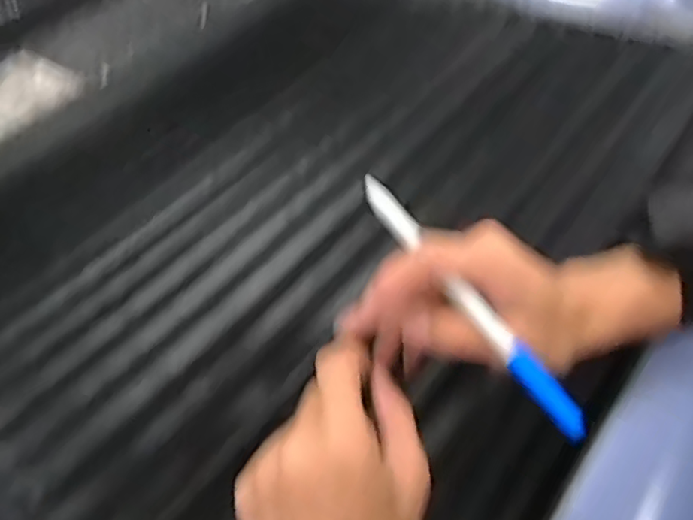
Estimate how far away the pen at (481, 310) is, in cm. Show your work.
Edges: (363, 184), (585, 436)
Actual size across the line of sight ≈ 17.8 cm
Size in the image = √((585 - 363)² + (436 - 184)²) = 336 px
Focal length ≈ 600 px
Distance from the camera = focal length · actual size / size in the image = 600 · 17.8 / 336 = 31.8 cm
